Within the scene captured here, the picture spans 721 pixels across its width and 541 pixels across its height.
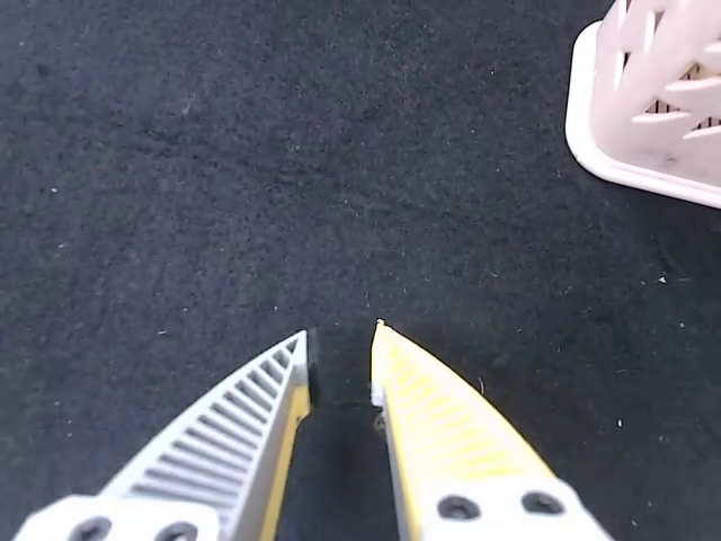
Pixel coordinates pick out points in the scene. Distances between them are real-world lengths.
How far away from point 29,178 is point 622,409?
0.19 metres

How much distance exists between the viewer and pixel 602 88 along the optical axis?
0.17 meters

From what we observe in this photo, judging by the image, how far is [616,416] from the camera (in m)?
0.15

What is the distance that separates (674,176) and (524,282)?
0.07 m

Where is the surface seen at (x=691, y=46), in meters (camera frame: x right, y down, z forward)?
(0.088, -0.056, 0.131)

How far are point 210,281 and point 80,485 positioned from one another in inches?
2.44

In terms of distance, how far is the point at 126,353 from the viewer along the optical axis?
0.14m

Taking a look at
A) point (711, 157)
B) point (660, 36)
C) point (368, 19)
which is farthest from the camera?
point (368, 19)

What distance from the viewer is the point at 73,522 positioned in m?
0.07

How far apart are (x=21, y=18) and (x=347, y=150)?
124 mm

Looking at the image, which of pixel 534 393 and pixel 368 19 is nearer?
pixel 534 393

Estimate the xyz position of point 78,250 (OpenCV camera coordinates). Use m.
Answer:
(-0.080, -0.004, 0.152)

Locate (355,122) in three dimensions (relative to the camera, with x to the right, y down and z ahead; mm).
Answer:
(3, -49, 176)

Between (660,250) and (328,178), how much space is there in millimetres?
112

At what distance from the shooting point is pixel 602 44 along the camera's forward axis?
178 mm

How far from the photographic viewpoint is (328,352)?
0.15 m

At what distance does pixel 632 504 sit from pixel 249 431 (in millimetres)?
113

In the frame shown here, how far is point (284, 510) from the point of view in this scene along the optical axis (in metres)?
0.13

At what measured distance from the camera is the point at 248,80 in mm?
178

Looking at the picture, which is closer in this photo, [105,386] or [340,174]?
[105,386]

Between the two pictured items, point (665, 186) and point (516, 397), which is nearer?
point (516, 397)

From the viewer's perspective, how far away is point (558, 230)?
0.553ft

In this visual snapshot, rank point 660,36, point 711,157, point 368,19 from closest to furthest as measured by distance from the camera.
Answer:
point 660,36 → point 711,157 → point 368,19
